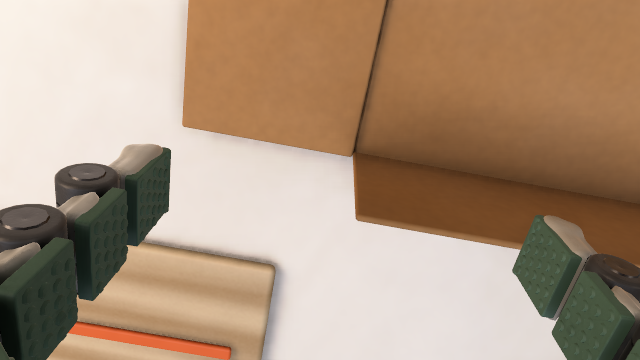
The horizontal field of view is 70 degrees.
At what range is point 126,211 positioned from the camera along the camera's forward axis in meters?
0.116

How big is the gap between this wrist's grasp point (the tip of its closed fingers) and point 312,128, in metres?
0.093

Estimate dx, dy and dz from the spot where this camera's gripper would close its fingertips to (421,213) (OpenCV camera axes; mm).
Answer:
(32, 4, 39)

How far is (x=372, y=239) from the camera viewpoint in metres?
0.270

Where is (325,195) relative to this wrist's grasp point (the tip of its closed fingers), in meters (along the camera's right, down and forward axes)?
(-0.006, -0.001, 0.111)

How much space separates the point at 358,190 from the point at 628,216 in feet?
0.454

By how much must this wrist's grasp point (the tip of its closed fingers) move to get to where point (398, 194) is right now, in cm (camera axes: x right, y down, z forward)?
(2.5, -0.4, 5.2)

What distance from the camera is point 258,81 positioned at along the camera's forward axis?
22.5cm

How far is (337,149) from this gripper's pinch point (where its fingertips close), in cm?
9.2

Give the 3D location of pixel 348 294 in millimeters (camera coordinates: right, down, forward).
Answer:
(18, 72, 288)

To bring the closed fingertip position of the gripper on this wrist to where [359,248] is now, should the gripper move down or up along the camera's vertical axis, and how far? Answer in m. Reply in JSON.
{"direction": "down", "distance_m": 0.031}

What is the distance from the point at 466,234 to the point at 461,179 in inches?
2.28

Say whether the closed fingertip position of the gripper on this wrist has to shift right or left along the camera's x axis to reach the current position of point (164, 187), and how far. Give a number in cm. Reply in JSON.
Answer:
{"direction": "left", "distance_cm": 5.8}

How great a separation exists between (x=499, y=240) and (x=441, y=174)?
0.060 metres

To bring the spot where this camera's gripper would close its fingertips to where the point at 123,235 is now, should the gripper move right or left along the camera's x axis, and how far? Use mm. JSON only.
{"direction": "left", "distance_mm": 60}

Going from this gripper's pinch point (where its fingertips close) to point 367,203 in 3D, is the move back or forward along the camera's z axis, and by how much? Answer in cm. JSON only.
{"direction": "forward", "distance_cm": 3.8}

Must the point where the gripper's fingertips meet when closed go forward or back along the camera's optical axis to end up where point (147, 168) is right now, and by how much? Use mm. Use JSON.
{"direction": "back", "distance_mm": 22}

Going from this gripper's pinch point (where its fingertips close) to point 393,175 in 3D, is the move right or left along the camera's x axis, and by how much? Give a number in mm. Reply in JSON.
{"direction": "right", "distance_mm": 26}

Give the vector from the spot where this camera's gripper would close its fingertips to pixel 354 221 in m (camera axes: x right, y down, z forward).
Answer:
(0.011, 0.014, 0.117)

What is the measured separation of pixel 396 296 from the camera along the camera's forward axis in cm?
28.6
